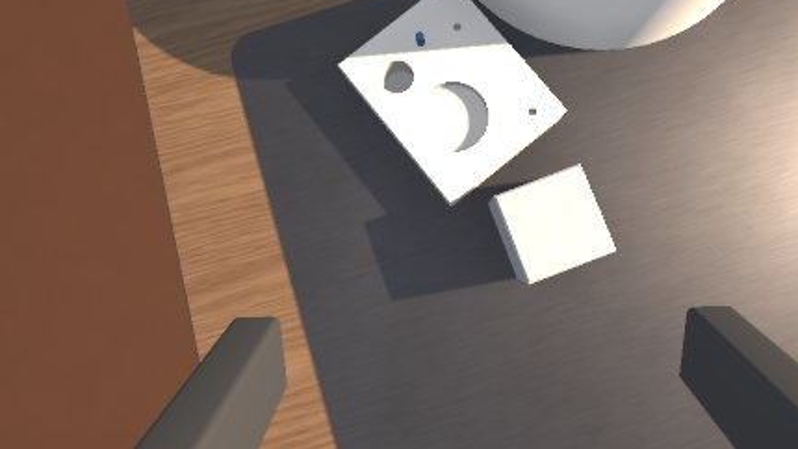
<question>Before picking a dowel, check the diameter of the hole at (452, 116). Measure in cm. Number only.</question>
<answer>4.1</answer>
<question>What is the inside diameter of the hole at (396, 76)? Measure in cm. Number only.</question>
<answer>2.0</answer>
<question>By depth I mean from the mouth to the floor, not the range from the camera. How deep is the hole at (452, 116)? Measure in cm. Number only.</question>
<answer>0.7</answer>
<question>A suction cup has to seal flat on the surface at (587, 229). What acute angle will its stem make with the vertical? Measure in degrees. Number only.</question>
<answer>0</answer>
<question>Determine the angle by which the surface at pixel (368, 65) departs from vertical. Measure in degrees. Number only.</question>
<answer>90</answer>
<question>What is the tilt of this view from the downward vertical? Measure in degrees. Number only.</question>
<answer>7</answer>
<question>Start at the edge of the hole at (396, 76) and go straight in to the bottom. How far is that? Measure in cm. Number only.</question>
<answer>1.8</answer>
